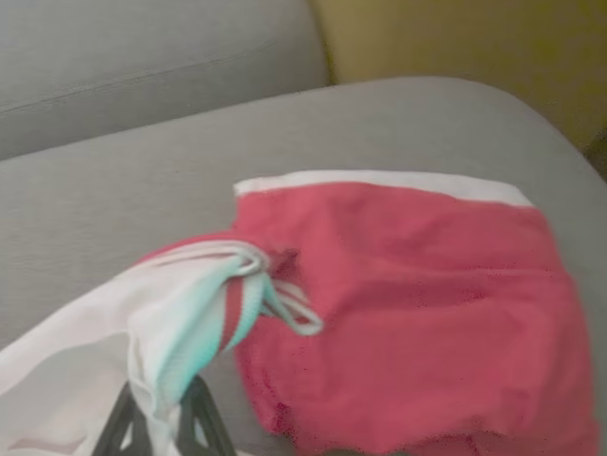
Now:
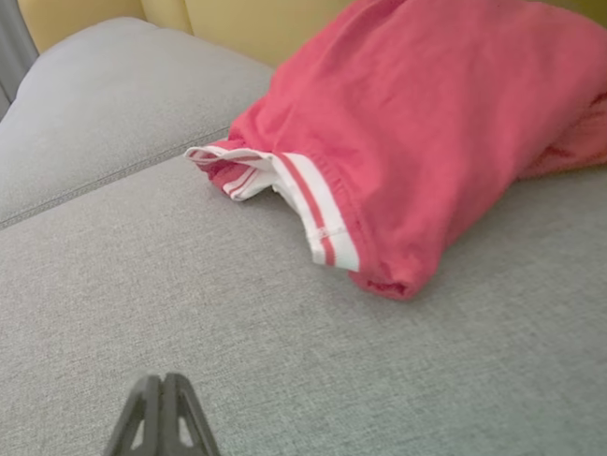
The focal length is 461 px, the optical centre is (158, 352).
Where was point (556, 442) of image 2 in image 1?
out of view
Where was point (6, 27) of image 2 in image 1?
out of view
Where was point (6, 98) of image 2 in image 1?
out of view
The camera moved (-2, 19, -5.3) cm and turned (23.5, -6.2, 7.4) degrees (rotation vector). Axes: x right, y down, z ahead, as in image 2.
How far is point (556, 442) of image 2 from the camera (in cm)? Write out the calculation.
Match in image 1: out of view, so can't triangulate
Depth by eye ≈ 13.4 cm
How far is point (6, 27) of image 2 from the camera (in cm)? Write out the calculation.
Match in image 1: out of view, so can't triangulate
Depth by eye ≈ 302.3 cm
